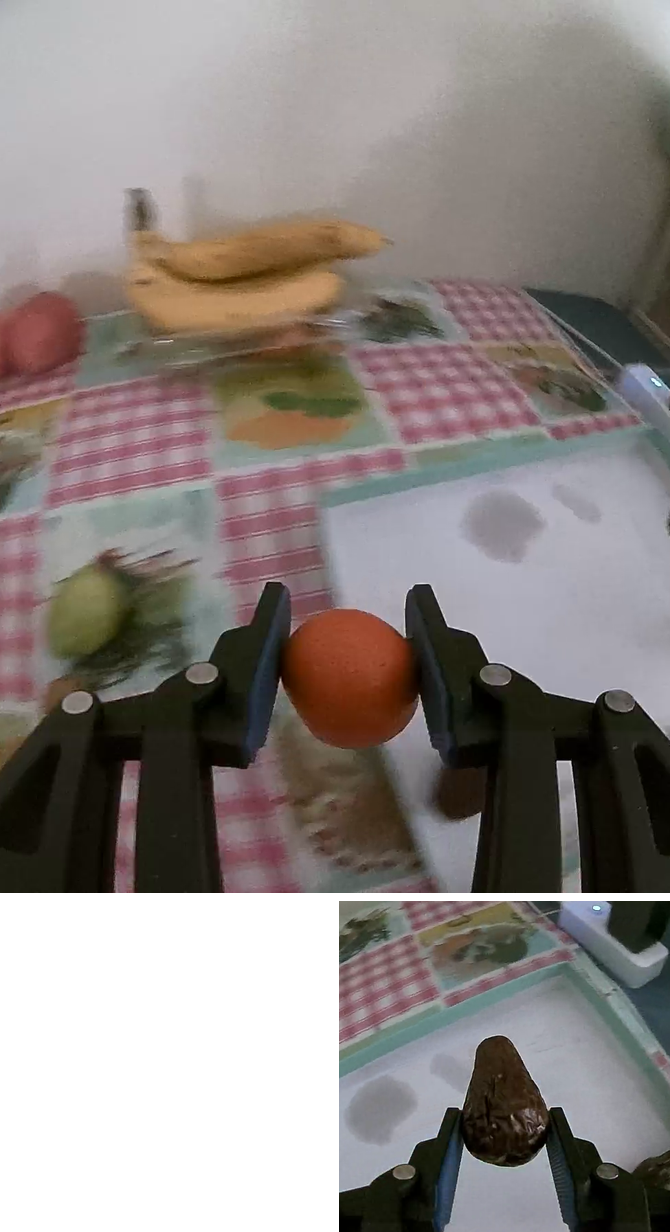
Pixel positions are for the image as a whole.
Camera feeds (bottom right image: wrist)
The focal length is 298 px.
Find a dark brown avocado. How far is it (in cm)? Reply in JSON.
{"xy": [504, 1102], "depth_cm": 10.5}
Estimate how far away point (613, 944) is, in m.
0.244
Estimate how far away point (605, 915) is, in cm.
26.4
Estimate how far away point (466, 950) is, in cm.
27.9
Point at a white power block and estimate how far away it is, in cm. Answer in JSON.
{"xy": [617, 953], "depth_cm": 24.5}
